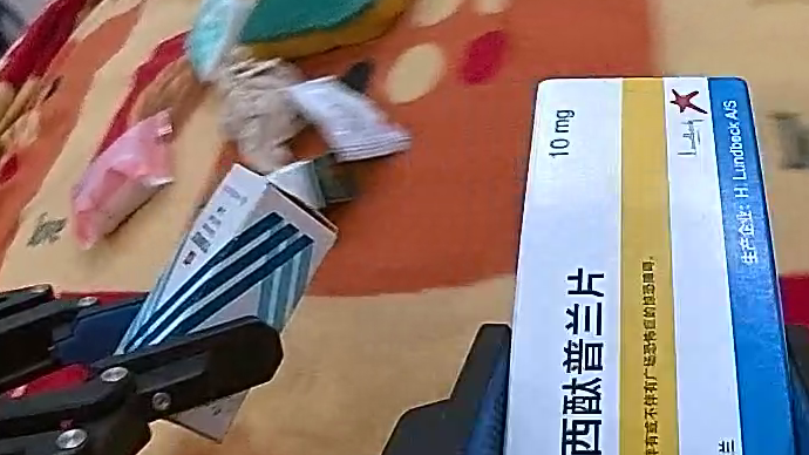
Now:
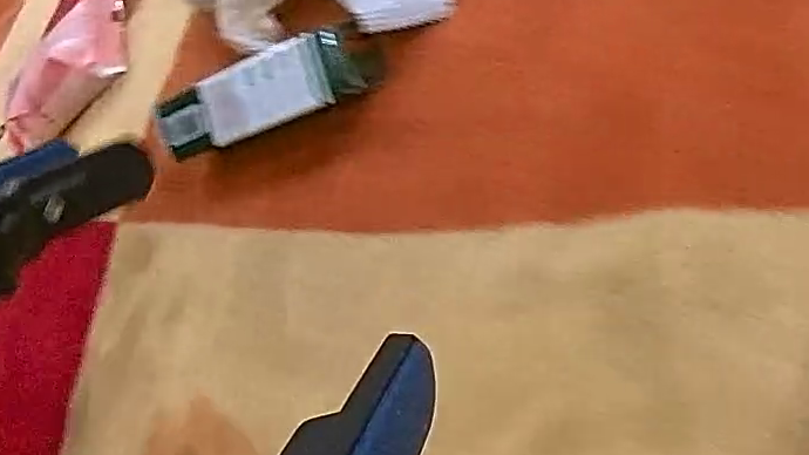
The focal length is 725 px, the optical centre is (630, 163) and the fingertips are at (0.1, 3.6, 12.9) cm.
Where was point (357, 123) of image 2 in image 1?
[338, 226]
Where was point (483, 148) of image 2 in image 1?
[421, 246]
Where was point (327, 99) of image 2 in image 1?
[321, 205]
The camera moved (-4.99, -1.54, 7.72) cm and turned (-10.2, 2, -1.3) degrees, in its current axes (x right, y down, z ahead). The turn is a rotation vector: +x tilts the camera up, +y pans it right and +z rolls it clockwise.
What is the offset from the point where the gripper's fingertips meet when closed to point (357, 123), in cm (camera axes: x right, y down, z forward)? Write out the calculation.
In image 1: (338, 226)
Lens distortion: too large to triangulate
Depth: about 19.9 cm
Right of the camera: about -7.9 cm
Down from the camera: about -1.2 cm
Offset = (right, down, depth) - fingertips = (-7.9, -1.2, 19.9) - (0.1, 3.6, 12.9) = (-8.0, -4.8, 7.0) cm
Would closing now pinch that exact spot? no
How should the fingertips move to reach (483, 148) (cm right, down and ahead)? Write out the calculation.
In image 1: (421, 246)
Lens distortion: too large to triangulate
Depth: about 18.0 cm
Right of the camera = (x - centre x) * depth / focal length = (483 - 630) * 18.0 / 725 = -3.6 cm
Down from the camera = (y - centre y) * depth / focal length = (148 - 163) * 18.0 / 725 = -0.4 cm
Offset = (right, down, depth) - fingertips = (-3.6, -0.4, 18.0) - (0.1, 3.6, 12.9) = (-3.7, -4.0, 5.1) cm
Would closing now pinch that exact spot? no
